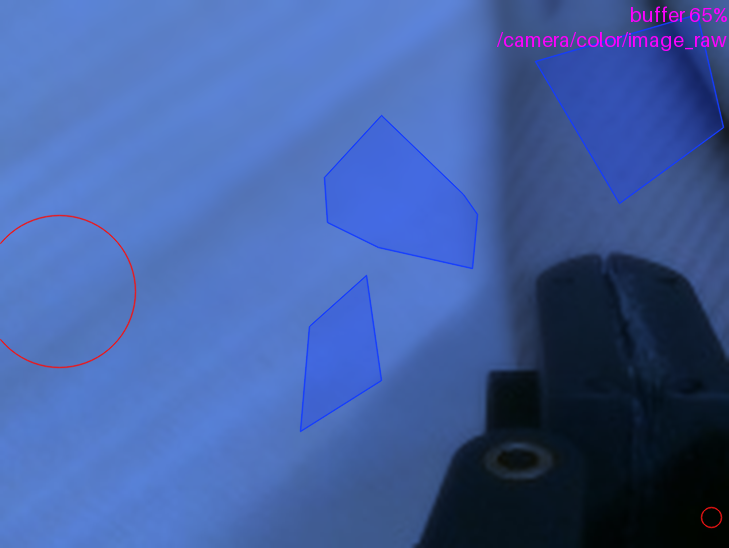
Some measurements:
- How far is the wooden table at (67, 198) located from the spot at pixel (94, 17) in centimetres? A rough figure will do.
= 3
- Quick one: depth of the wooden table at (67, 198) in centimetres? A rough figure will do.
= 13
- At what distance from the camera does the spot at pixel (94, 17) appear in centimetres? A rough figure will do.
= 14
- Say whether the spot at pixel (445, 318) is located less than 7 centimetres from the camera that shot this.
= nope
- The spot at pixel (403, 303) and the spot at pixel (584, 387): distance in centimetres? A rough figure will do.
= 5
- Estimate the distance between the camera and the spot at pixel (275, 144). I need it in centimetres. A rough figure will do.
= 13
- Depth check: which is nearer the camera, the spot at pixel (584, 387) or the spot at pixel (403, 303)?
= spot at pixel (584, 387)
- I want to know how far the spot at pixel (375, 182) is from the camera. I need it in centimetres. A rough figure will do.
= 13
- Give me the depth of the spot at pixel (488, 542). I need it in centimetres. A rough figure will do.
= 6
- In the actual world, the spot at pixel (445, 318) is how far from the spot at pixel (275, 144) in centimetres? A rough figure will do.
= 4
